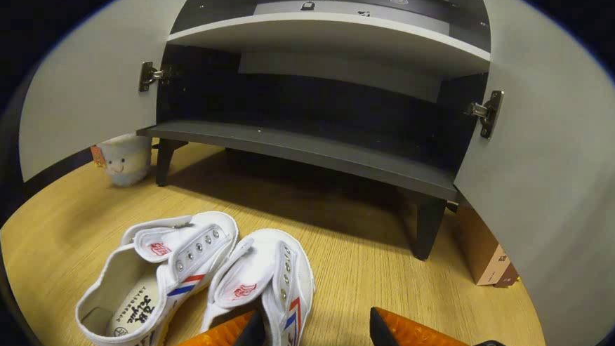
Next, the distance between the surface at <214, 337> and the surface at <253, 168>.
That's roughly 0.414 metres.

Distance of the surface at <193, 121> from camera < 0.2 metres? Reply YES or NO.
NO

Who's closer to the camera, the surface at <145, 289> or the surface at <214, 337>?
The surface at <214, 337>, by the look of it.

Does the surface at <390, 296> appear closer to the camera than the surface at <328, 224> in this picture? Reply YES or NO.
YES

